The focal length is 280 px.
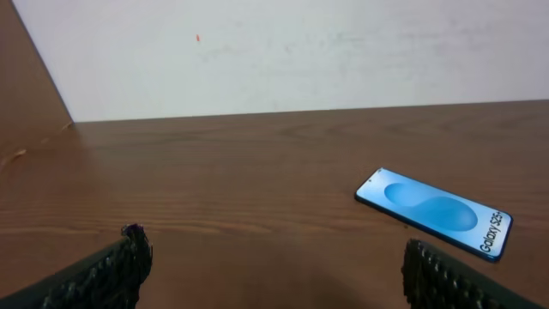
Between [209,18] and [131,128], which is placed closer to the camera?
[209,18]

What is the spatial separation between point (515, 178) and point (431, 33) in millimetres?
299

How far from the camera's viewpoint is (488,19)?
49.9 cm

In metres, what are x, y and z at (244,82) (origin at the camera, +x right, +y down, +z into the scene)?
(-0.067, -0.152, 0.588)

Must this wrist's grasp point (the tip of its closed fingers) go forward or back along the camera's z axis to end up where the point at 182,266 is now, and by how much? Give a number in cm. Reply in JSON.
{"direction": "forward", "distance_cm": 19.3}

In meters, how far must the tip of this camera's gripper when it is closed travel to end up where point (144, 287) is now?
0.24

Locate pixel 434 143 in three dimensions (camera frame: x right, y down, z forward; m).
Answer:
(0.259, -0.018, 0.455)

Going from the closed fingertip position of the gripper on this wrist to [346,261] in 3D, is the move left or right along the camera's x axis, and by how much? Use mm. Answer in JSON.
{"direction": "right", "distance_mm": 71}

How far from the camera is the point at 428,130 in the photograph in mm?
493

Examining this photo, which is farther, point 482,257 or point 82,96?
point 82,96

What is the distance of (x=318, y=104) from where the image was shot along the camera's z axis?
1.976ft

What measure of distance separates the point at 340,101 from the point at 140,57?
1.398 feet

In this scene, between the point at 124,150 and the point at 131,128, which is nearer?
the point at 124,150

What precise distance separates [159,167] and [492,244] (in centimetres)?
45.3

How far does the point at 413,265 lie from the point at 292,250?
0.707 ft

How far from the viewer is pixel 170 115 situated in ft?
2.09

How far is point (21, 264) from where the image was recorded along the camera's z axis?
0.998 feet

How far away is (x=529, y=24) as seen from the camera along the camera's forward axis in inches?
19.71

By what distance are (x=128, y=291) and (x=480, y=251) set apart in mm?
312

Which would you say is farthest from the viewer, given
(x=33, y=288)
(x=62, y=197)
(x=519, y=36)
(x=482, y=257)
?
(x=519, y=36)

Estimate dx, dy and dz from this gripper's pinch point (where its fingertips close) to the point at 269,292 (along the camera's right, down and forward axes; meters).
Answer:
(-0.005, 0.093, 0.162)

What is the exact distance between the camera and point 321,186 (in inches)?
15.12

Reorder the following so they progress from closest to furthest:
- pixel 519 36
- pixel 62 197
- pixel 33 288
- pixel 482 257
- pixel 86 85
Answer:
pixel 33 288 → pixel 482 257 → pixel 62 197 → pixel 519 36 → pixel 86 85

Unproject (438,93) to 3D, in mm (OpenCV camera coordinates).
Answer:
(336, -127, 575)

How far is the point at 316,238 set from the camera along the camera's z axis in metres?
0.31

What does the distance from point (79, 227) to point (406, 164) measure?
1.485 ft

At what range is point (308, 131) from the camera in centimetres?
52.7
